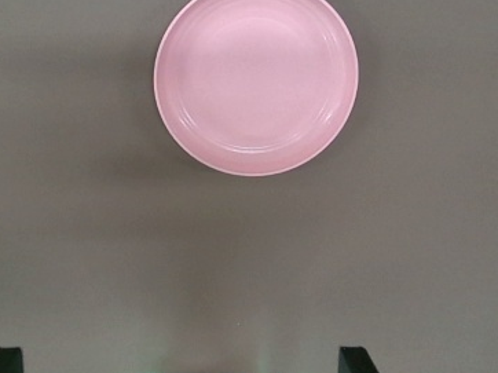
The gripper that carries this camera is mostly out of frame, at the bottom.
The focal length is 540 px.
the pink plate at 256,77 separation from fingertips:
40.4 centimetres
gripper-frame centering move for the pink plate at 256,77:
right by 5.0 centimetres / up by 10.9 centimetres
